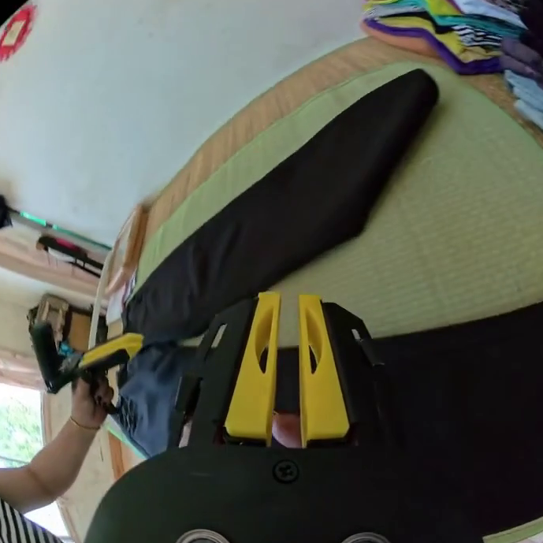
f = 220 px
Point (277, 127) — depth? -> approximately 49.4 centimetres
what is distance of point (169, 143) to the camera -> approximately 79.9 centimetres
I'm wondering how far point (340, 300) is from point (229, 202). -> approximately 36.0 centimetres
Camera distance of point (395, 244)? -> approximately 22.3 centimetres
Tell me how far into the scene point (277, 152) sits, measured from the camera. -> approximately 44.8 centimetres
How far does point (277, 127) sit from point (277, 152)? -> approximately 11.3 centimetres
